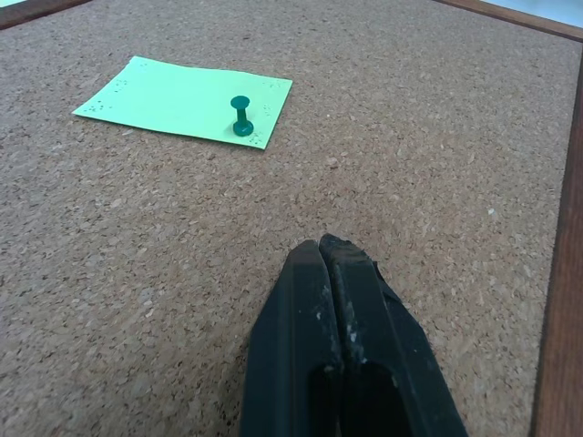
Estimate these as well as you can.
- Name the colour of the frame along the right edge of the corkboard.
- Dark reddish brown
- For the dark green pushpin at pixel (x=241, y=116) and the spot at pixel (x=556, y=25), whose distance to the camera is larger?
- the spot at pixel (x=556, y=25)
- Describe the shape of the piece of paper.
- The paper is rectangular.
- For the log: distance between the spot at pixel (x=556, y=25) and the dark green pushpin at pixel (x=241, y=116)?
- 241 millimetres
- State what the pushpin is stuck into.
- The paper note on the corkboard
